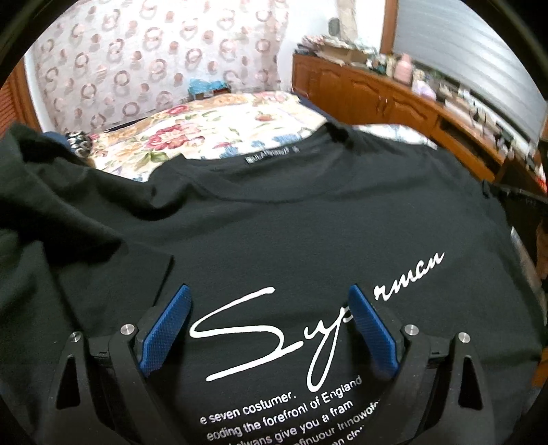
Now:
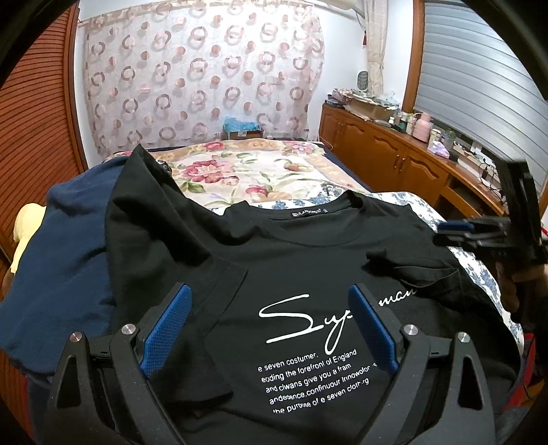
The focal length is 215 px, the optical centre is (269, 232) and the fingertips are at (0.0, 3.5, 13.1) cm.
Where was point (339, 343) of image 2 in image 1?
[332, 369]
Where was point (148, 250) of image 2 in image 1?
[19, 260]
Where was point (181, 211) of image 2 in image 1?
[77, 188]
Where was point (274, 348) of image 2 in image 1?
[221, 388]
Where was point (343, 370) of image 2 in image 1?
[339, 414]
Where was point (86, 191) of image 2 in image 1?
out of view
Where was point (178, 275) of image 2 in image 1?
[64, 287]
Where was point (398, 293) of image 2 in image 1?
[414, 267]
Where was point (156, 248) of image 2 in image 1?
[28, 254]
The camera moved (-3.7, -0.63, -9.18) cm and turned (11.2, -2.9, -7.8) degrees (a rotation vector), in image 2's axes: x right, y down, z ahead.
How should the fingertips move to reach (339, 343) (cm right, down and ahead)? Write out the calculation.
Match in image 1: (332, 369)
Lens distortion: large, but it mostly cancels out here
Corrected for the turn = (332, 369) rotated by (-11.2, 2.9, 7.8) degrees = (330, 451)
Disparity in y = 451 - 343 = 108 px
Pixels from centre = 451 - 232 = 219 px
Depth = (focal length · move down - pixels from centre · move ahead) / disparity = (215 · (-0.63) - 219 · (-9.18)) / 108 = (-135.45 - (-2010.42)) / 108 = 1874.97 / 108 = 17.4 cm
Right of the camera ≈ 6.6 cm
Down from the camera ≈ 10.5 cm
From the fingertips = (right, down, depth) - fingertips = (6.6, 10.5, 17.4) - (0.0, 3.5, 13.1) = (6.6, 7.0, 4.3) cm
Between the fingers? no
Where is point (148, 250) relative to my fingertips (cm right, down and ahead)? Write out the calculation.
Match in image 1: (19, 260)
Lens distortion: too large to triangulate
Estimated depth ≈ 14.3 cm
Right of the camera ≈ -9.1 cm
Down from the camera ≈ 1.4 cm
From the fingertips = (right, down, depth) - fingertips = (-9.1, 1.4, 14.3) - (0.0, 3.5, 13.1) = (-9.1, -2.1, 1.2) cm
Between the fingers? no
